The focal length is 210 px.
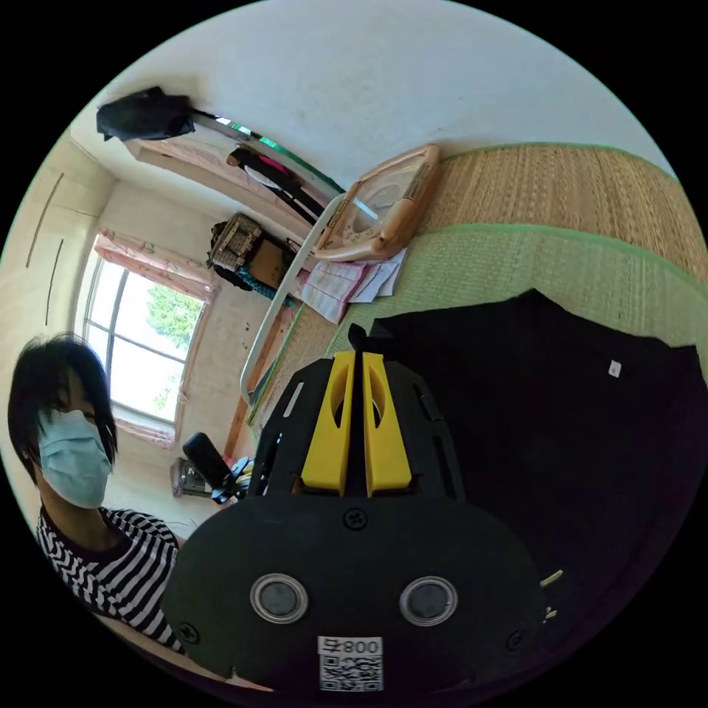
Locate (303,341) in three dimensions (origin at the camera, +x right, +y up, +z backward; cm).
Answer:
(-22.1, 8.7, -83.4)

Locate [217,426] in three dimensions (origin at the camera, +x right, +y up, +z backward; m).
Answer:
(-2.791, -1.287, -3.501)

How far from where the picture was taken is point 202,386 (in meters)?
3.174

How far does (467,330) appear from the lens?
331 millimetres

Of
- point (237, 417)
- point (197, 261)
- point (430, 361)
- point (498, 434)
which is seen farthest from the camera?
point (237, 417)

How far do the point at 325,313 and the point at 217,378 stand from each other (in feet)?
11.680

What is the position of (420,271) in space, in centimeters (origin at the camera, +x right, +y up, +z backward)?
(15.3, 21.9, -46.0)

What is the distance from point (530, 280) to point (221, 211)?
10.412 ft

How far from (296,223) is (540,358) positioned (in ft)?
7.792

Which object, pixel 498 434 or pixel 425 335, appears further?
pixel 425 335

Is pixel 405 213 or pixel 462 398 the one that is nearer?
pixel 462 398

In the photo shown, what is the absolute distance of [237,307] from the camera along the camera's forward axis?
3.040 m

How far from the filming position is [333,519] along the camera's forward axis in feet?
0.148

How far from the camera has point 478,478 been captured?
0.247 meters

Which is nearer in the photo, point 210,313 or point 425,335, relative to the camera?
point 425,335

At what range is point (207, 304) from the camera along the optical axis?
9.104ft

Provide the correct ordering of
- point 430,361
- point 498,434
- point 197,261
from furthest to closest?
point 197,261
point 430,361
point 498,434

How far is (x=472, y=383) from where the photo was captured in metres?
0.300

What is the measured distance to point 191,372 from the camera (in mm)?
2996

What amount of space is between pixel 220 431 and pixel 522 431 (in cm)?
466.7

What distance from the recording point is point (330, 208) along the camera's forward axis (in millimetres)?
853

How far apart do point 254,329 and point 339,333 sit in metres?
3.234

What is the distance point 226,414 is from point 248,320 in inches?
75.35
